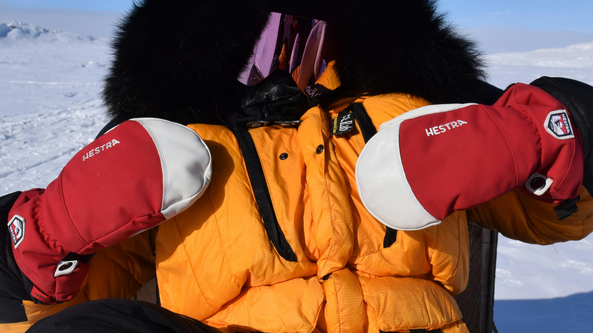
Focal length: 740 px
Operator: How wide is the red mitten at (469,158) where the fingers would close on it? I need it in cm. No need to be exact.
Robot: 12 centimetres.
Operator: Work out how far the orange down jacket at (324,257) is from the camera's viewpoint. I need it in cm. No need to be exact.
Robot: 92 centimetres.
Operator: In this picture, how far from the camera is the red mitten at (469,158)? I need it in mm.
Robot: 868 millimetres.
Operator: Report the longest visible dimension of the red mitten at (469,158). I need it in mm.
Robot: 269 millimetres.
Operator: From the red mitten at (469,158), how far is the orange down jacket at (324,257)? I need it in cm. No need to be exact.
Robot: 21 centimetres.
